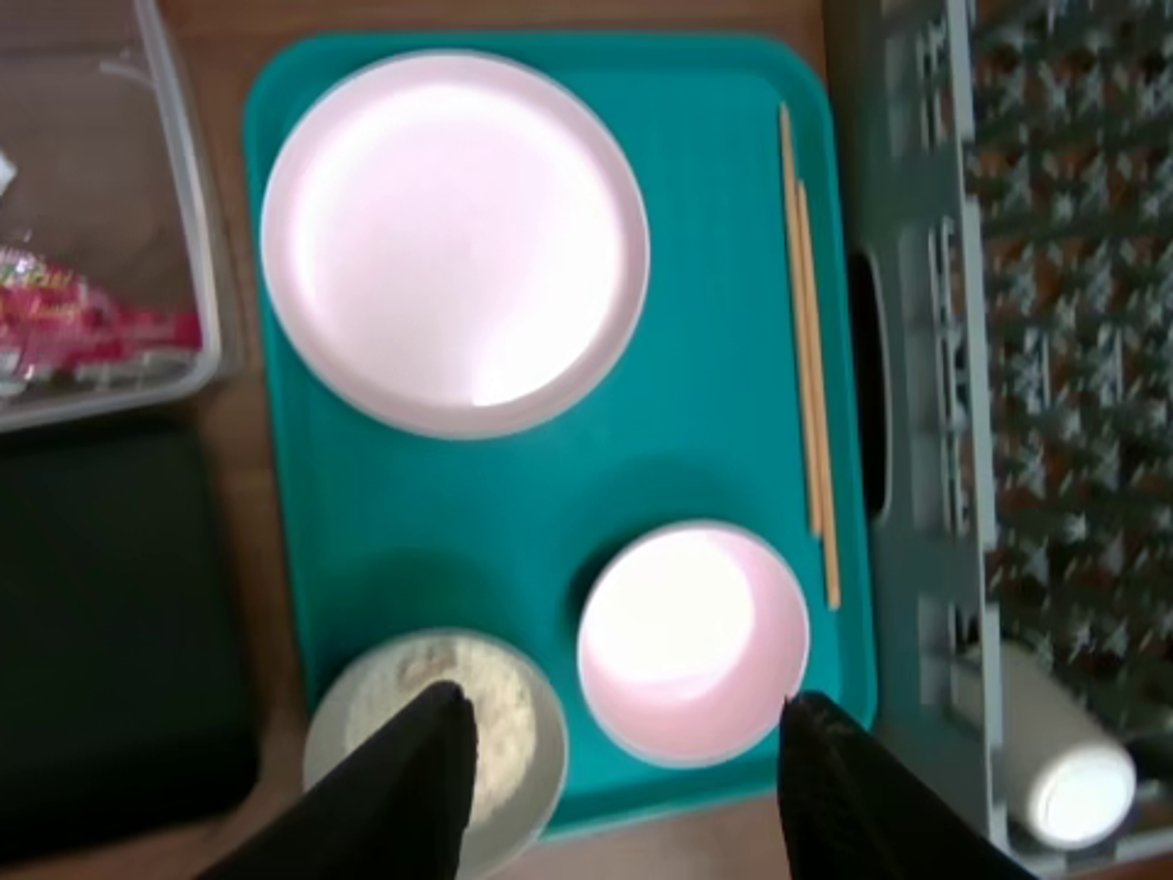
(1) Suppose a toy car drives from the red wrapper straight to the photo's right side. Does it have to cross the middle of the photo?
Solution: yes
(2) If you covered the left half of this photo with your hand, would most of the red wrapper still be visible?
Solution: no
